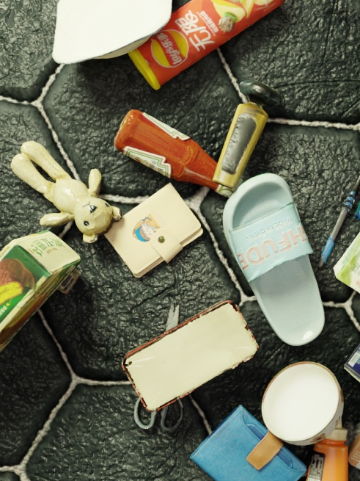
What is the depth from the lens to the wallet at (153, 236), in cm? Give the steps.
Opposite edges: (120, 257), (189, 207)
True size across the view: about 11.6 cm
Size in the image = sqrt((189 - 120)^2 + (257 - 207)^2) = 85 px
Focal length: about 670 px
Distance from the camera = focal length * true size / size in the image = 670 * 11.6 / 85 = 91.4 cm
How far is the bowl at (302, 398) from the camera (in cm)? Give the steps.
Opposite edges: (301, 361), (301, 445)
True size across the view: about 11.5 cm
Size in the image = 445 - 361 = 84 px
Distance from the camera = focal length * true size / size in the image = 670 * 11.5 / 84 = 91.7 cm
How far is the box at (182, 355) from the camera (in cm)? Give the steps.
Opposite edges: (133, 387), (247, 324)
True size across the view: about 17.3 cm
Size in the image = sqrt((247 - 133)^2 + (387 - 324)^2) = 130 px
Distance from the camera = focal length * true size / size in the image = 670 * 17.3 / 130 = 89.2 cm
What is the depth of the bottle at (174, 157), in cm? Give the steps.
Opposite edges: (118, 129), (233, 191)
True size across the view: about 17.6 cm
Size in the image = sqrt((233 - 118)^2 + (191 - 129)^2) = 131 px
Distance from the camera = focal length * true size / size in the image = 670 * 17.6 / 131 = 90.0 cm
